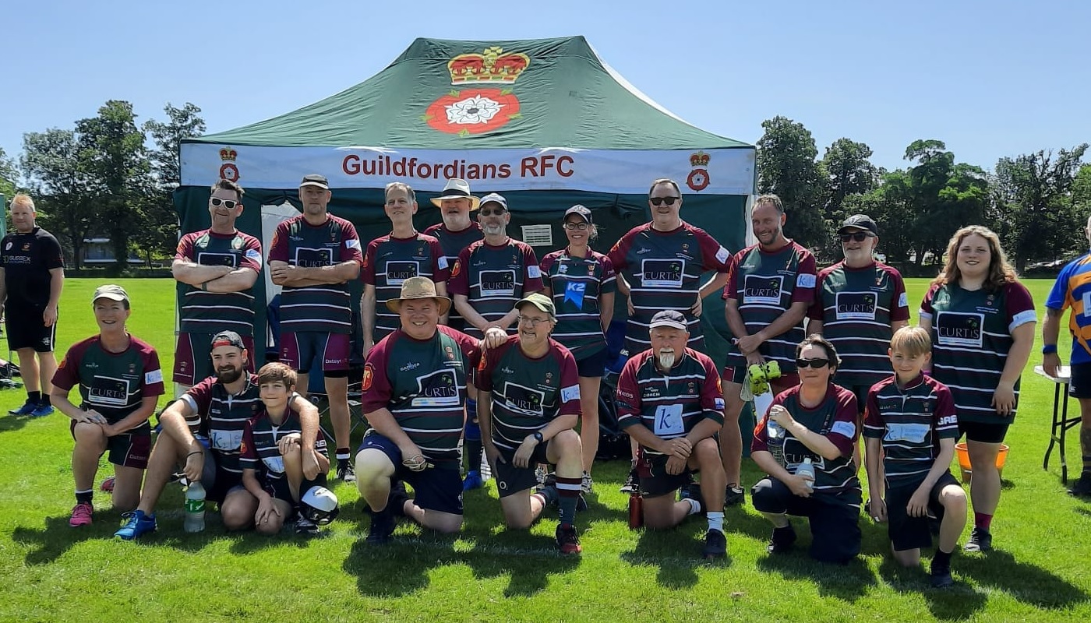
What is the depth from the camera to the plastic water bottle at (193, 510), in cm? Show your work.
Edge pixels: (195, 481), (194, 532)
Actual size across the view ≈ 25.8 cm
Size in pixels = √((195 - 194)² + (532 - 481)²) = 51 px
Focal length ≈ 730 px
Distance from the camera = focal length · actual size / size in pixels = 730 · 25.8 / 51 = 369.3 cm
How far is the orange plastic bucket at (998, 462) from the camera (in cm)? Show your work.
Edge pixels: (955, 449), (1009, 449)
Actual size across the view ≈ 33.1 cm
Size in pixels = 1009 - 955 = 54 px
Distance from the camera = focal length · actual size / size in pixels = 730 · 33.1 / 54 = 447.5 cm
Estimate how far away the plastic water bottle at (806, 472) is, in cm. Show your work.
Edge pixels: (810, 458), (810, 491)
Actual size across the view ≈ 15.5 cm
Size in pixels = 491 - 458 = 33 px
Distance from the camera = focal length · actual size / size in pixels = 730 · 15.5 / 33 = 342.9 cm
